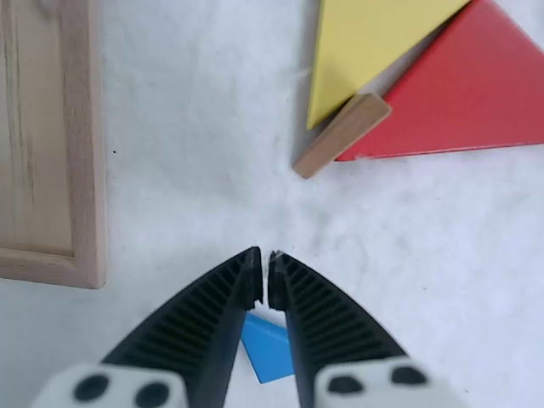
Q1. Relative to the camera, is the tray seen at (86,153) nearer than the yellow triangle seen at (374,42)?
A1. no

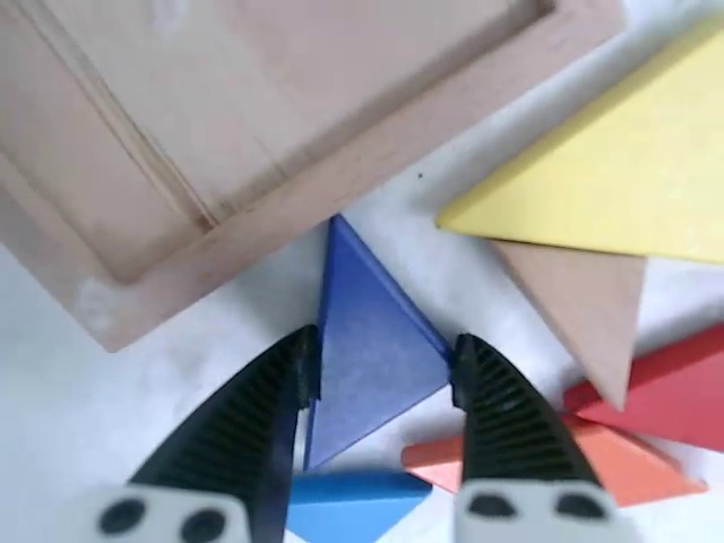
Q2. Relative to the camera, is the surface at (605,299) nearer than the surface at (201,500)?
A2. no

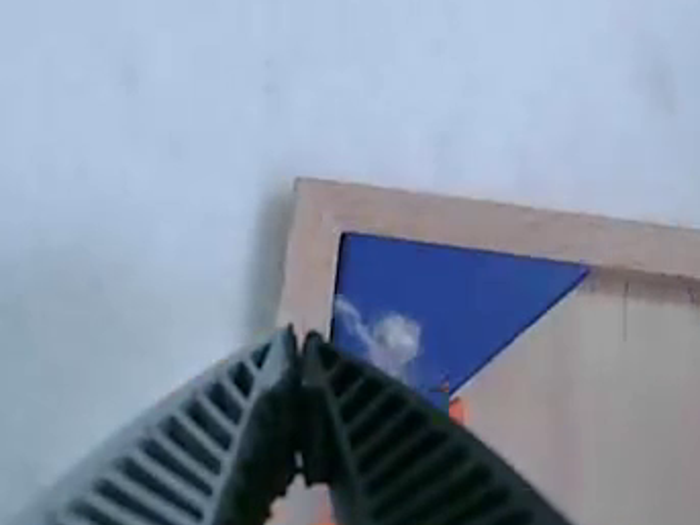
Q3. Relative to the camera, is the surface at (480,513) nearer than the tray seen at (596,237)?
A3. yes

